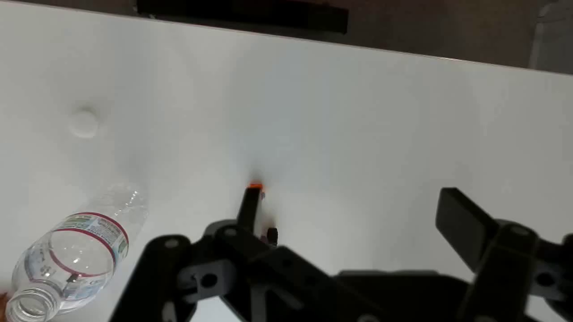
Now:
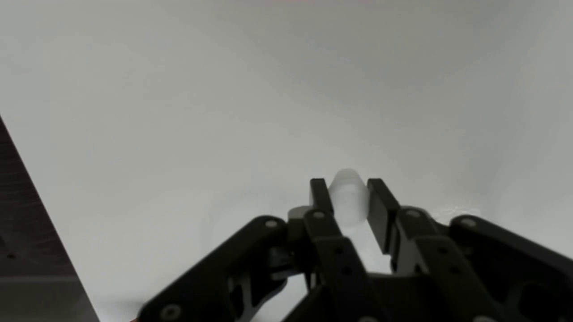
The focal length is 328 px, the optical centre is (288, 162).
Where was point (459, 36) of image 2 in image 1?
[115, 88]
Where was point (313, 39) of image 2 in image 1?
[33, 75]
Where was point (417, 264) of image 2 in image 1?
on the gripper
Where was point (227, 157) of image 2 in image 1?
out of view
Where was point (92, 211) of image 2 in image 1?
out of view
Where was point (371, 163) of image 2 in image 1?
[71, 152]
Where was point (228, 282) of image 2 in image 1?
on the gripper
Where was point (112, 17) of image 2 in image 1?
out of view
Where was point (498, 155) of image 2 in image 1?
[145, 155]
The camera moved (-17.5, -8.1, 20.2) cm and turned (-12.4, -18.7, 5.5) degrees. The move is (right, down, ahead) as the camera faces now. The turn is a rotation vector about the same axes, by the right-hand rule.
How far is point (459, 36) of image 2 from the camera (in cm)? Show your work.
Same point in image 1: (115, 88)
Lens distortion: small
With the camera's turn undone = (115, 88) rotated by (12.4, 18.7, -5.5) degrees = (220, 33)
Disparity in x = 220 - 459 = -239 px
Pixels from centre = 220 - 288 = -68 px
Depth = (focal length * move right - pixels from centre * move ahead) / disparity = (328 * (-17.5) - (-68) * 20.2) / (-239) = (-5740 - (-1373.6)) / (-239) = -4366.4 / (-239) = 18.3 cm
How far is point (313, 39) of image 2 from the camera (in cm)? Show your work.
Same point in image 1: (33, 75)
Lens distortion: small
With the camera's turn undone = (33, 75) rotated by (12.4, 18.7, -5.5) degrees = (154, 34)
Disparity in x = 154 - 313 = -159 px
Pixels from centre = 154 - 288 = -134 px
Depth = (focal length * move right - pixels from centre * move ahead) / disparity = (328 * (-17.5) - (-134) * 20.2) / (-159) = (-5740 - (-2706.8)) / (-159) = -3033.2 / (-159) = 19.1 cm
